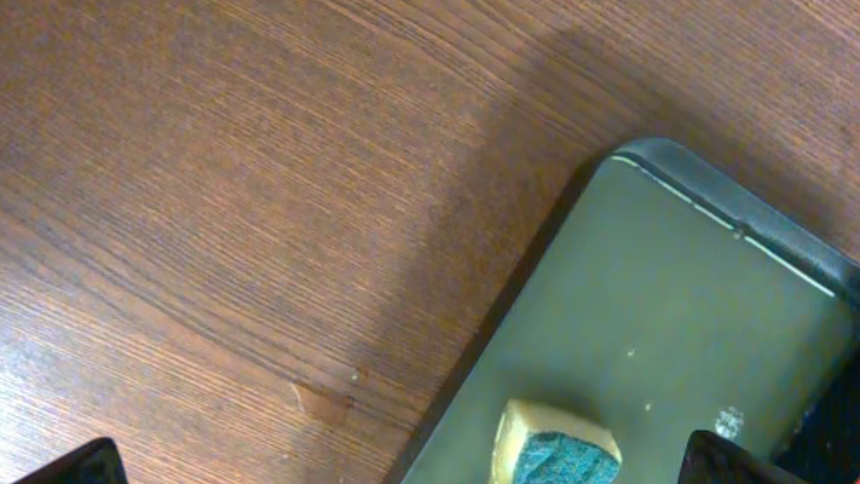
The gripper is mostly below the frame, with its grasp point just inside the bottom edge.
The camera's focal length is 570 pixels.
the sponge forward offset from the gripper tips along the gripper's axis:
12 centimetres.
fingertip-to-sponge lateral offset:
Right by 7 centimetres.
